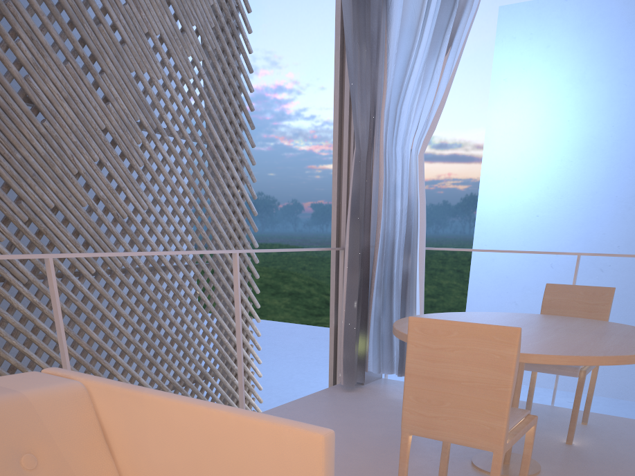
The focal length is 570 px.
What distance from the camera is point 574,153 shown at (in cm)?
771

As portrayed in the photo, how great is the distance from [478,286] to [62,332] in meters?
7.57

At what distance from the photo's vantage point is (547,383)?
765cm

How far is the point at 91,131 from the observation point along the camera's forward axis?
11.1 feet

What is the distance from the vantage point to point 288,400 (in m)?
6.89

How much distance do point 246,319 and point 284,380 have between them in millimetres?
3551

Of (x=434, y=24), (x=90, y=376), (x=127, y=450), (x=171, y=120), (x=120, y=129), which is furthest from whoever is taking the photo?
(x=171, y=120)

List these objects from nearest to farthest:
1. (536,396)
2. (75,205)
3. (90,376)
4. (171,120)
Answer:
(90,376) → (75,205) → (171,120) → (536,396)

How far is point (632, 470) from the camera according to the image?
4.31 feet

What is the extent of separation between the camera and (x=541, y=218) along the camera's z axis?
25.8ft

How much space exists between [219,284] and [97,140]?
4.29 feet

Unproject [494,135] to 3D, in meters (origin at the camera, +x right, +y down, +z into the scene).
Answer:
(2.25, -1.20, 8.26)

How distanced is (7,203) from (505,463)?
8.38 feet

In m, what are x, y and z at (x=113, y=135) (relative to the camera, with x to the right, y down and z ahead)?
(-1.09, -0.49, 3.53)

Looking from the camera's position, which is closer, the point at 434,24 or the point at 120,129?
the point at 434,24

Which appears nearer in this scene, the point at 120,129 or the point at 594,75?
the point at 120,129

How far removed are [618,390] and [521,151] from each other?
3250 millimetres

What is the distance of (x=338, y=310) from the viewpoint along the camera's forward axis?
2.19 metres

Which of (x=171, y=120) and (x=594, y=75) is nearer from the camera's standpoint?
(x=171, y=120)

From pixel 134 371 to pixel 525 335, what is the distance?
280 centimetres

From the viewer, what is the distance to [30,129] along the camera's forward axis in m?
3.08

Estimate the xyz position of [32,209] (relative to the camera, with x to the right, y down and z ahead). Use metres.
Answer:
(-1.36, -0.12, 3.03)

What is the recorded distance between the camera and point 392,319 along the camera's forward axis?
2110 mm
